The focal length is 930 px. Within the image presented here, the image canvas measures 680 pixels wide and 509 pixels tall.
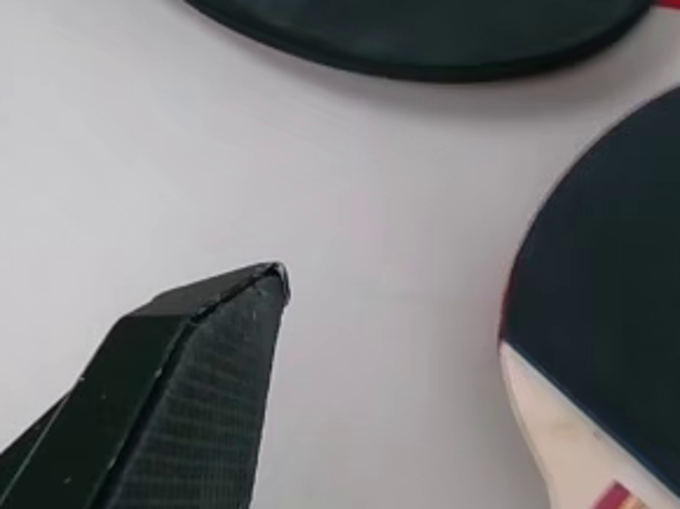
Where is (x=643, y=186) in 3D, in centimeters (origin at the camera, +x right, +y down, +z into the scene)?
(7.2, -1.6, 21.1)

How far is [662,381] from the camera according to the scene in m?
0.191

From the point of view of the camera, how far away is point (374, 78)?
262mm

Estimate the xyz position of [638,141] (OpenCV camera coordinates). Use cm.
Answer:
(7.3, -2.7, 21.7)

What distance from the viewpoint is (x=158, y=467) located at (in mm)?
74

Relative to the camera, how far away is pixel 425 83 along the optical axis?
0.260 meters

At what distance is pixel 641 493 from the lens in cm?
18.0

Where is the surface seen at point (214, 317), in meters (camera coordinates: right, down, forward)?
(-0.011, 0.006, 0.086)

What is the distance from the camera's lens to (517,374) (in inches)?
7.63

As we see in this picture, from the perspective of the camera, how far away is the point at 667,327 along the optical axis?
0.643 feet

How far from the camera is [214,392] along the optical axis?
86mm

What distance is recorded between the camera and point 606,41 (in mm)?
260
